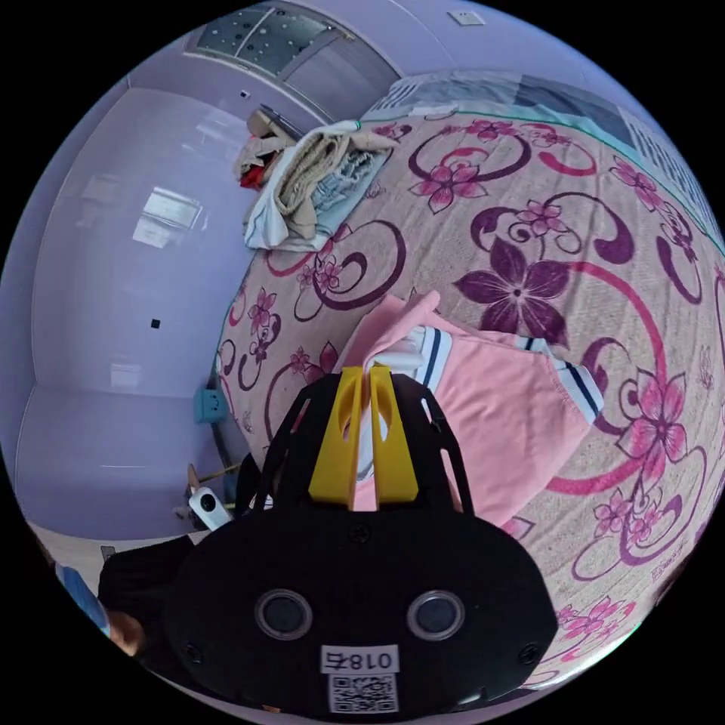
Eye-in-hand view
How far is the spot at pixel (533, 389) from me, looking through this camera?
The camera is 201 mm from the spot at pixel (533, 389).
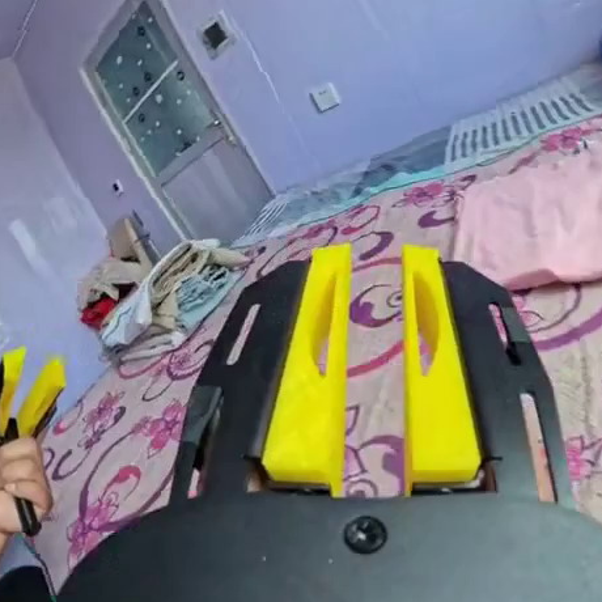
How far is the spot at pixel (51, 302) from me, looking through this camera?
The camera is 2632 mm from the spot at pixel (51, 302).
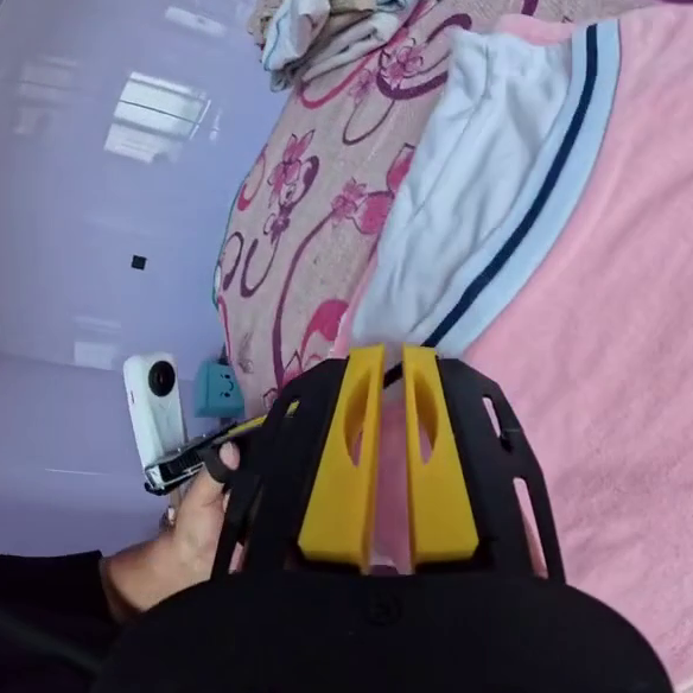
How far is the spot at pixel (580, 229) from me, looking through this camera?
The camera is 131 mm from the spot at pixel (580, 229).
